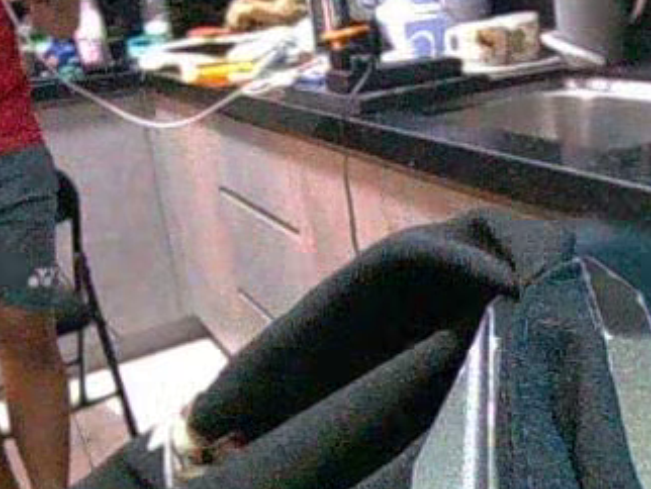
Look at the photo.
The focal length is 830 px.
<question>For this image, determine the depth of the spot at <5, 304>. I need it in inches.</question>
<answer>~57.5 inches</answer>
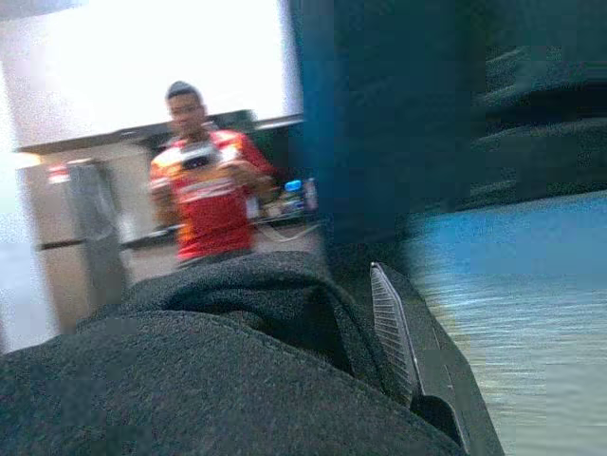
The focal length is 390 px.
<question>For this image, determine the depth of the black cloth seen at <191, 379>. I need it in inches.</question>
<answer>~2.5 inches</answer>
